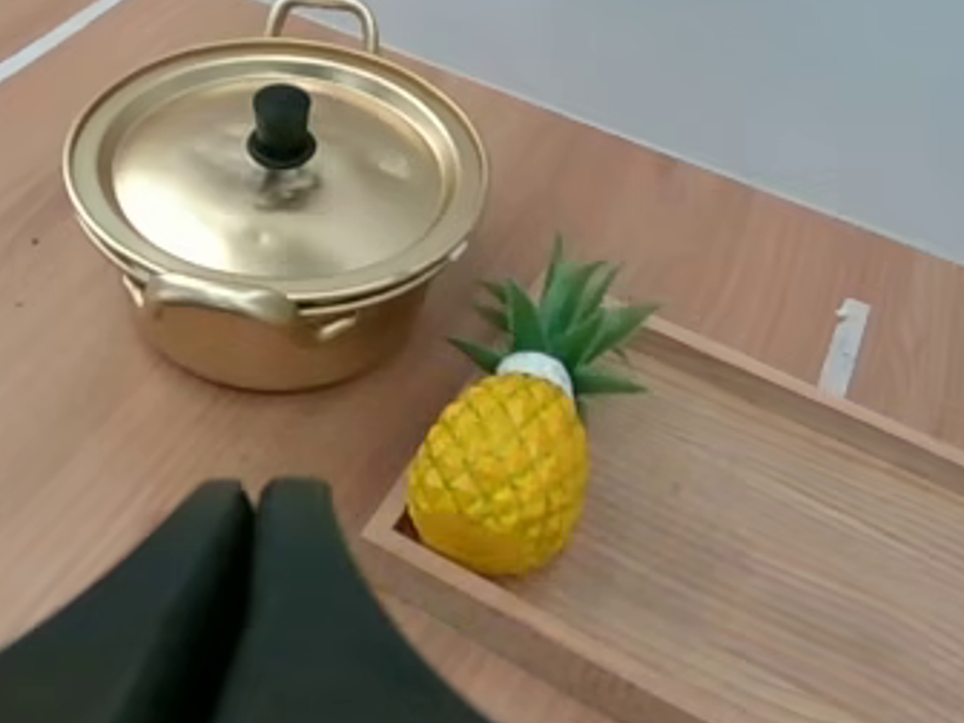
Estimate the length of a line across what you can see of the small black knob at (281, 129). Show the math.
Physical span ≈ 3.4 cm
Edges: (281, 84), (281, 170)
Apparent span = 170 - 84 = 86 px
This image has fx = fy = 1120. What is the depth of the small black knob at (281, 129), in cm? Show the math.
Depth = focal length * physical span / apparent span = 1120 * 3.4 / 86 = 44.3 cm
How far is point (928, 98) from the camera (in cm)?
51.5
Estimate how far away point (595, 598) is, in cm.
38.6
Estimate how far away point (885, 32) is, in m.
0.507
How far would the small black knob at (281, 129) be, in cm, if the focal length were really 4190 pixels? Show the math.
Depth = focal length * physical span / apparent span = 4190 * 3.4 / 86 = 165.7 cm
